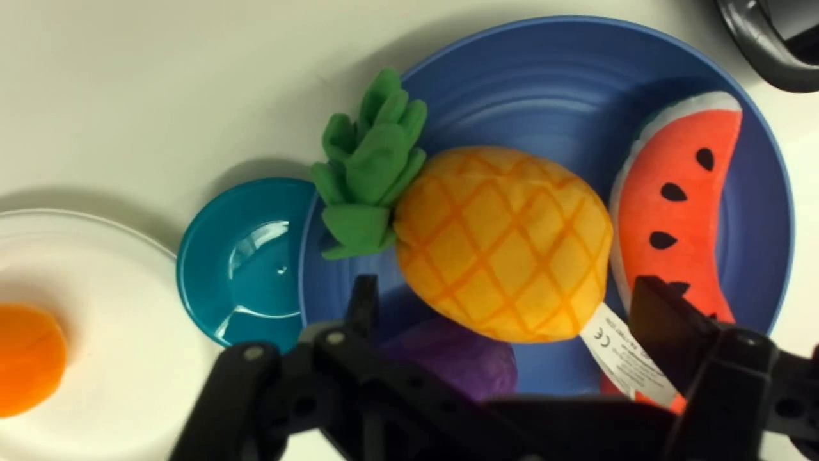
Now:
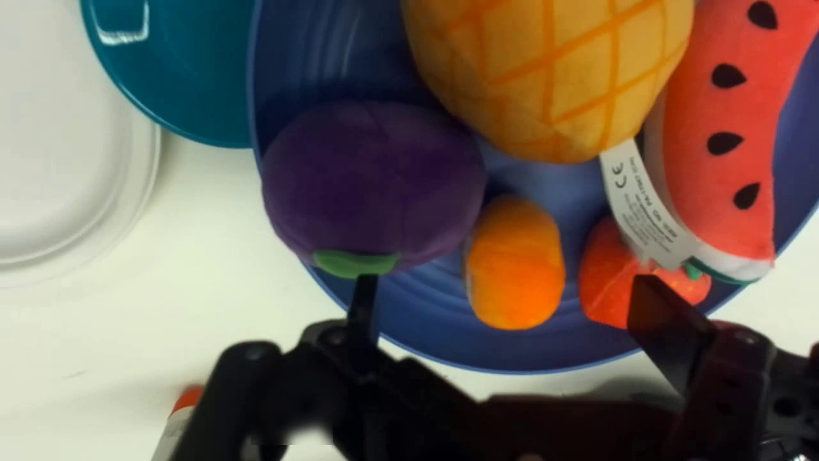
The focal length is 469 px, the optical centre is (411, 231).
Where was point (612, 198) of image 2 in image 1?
[601, 358]
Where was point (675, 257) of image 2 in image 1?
[668, 392]
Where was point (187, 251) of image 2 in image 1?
hidden
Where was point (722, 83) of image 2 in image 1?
[659, 247]
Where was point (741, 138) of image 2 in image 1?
[688, 284]
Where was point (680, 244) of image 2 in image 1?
[664, 378]
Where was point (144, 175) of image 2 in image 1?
hidden
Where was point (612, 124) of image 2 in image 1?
[576, 314]
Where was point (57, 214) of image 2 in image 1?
[176, 434]
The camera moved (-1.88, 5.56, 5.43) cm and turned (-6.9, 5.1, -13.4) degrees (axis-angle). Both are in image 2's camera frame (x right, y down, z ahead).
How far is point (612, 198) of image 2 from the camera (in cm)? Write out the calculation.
In image 1: (601, 358)
Lens distortion: small
Corrected for the turn = (601, 358) rotated by (6.9, -5.1, 13.4) degrees = (524, 330)
Disparity in y = 330 − 198 = 132 px
Pixels from centre = 330 − 231 = 99 px
Depth = (focal length × move down − pixels from centre × move ahead) ÷ disparity = (469 × 5.56 − 99 × 5.43) ÷ 132 = (2607.64 − 537.57) ÷ 132 = 2070.07 ÷ 132 = 15.7 cm
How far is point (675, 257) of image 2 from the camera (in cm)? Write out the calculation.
In image 1: (668, 392)
Lens distortion: small
Corrected for the turn = (668, 392) rotated by (6.9, -5.1, 13.4) degrees = (574, 372)
Disparity in y = 372 − 257 = 115 px
Pixels from centre = 372 − 231 = 141 px
Depth = (focal length × move down − pixels from centre × move ahead) ÷ disparity = (469 × 5.56 − 141 × 5.43) ÷ 115 = (2607.64 − 765.63) ÷ 115 = 1842.01 ÷ 115 = 16.0 cm
